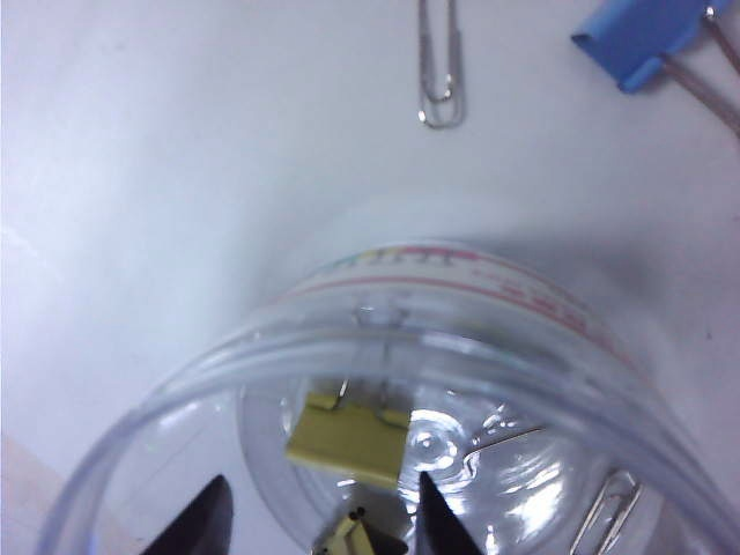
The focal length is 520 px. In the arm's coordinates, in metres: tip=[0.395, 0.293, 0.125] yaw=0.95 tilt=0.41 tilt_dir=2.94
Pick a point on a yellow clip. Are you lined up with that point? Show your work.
Yellow clip: at (348, 438)
Going straight down, the gripper lands at: (347, 441)
Error right in the image ≈ -0.001 m
Error up in the image ≈ -0.001 m
Image right, in the arm's axes = (cos(yaw), sin(yaw)) = (cos(0.95), sin(0.95)) = (0.582, 0.813)
Image up, in the arm's axes = (-sin(yaw), cos(yaw)) = (-0.813, 0.582)
Move = error right · image right + error up · image up = -0.001 · (0.582, 0.813) + (-0.001) · (-0.813, 0.582) = (0.000, -0.001) m
Target = tip + move = (0.395, 0.293) + (0.000, -0.001) = (0.395, 0.292) m
Length of the move = √(0.000² + (-0.001)²) = 0.001 m
Lined up (within 0.02 m)? 0.001 < 0.02, so yes
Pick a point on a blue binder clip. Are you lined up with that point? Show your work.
Blue binder clip: at (633, 37)
Going straight down, the gripper lands at: (347, 441)
Error right in the image ≈ 0.050 m
Error up in the image ≈ 0.079 m
Image right, in the arm's axes = (cos(yaw), sin(yaw)) = (cos(0.95), sin(0.95)) = (0.582, 0.813)
Image up, in the arm's axes = (-sin(yaw), cos(yaw)) = (-0.813, 0.582)
Move = error right · image right + error up · image up = 0.050 · (0.582, 0.813) + 0.079 · (-0.813, 0.582) = (-0.035, 0.087) m
Target = tip + move = (0.395, 0.293) + (-0.035, 0.087) = (0.360, 0.380) m
Length of the move = √((-0.035)² + 0.087²) = 0.094 m
Lined up (within 0.02 m)? 0.094 ≥ 0.02, so no
